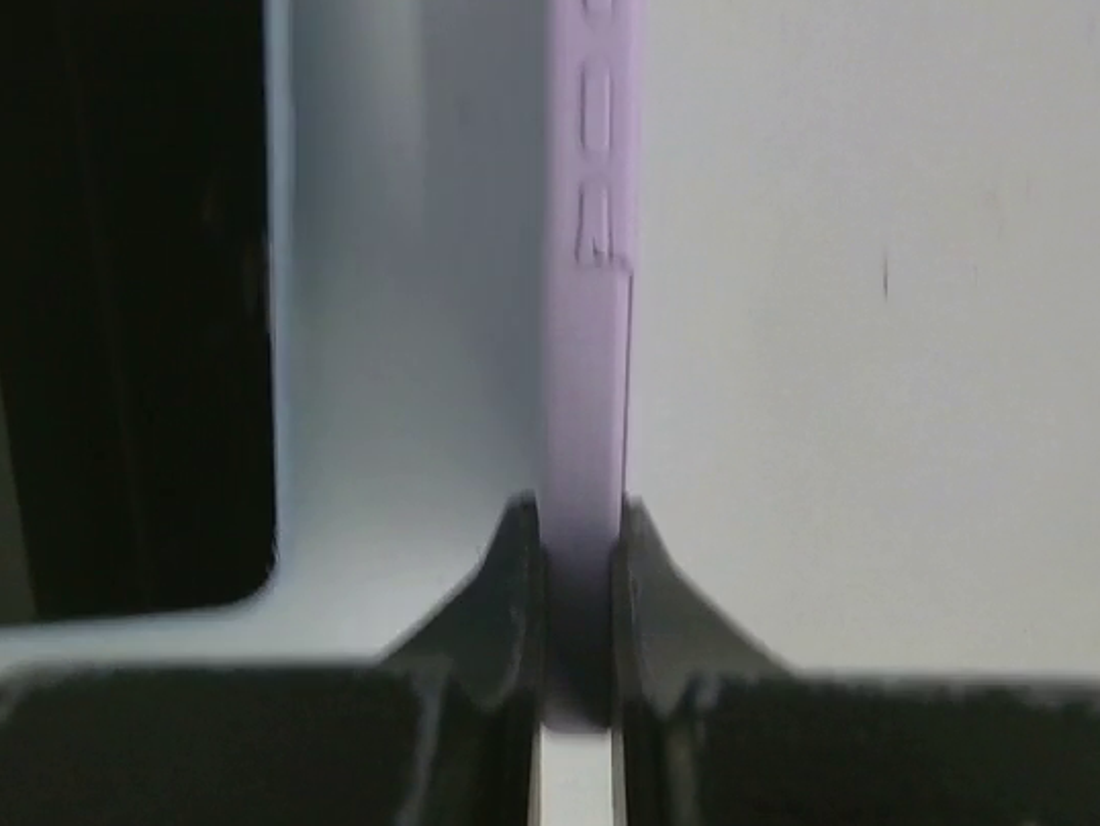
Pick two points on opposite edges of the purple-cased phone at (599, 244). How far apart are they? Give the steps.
Physical size ≈ 1.2 cm
Endpoints: (547, 243), (635, 246)
Size in the image = √((635 - 547)² + (246 - 243)²) = 88 px
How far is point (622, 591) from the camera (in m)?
0.10
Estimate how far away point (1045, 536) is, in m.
0.26
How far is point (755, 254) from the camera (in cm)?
20.0
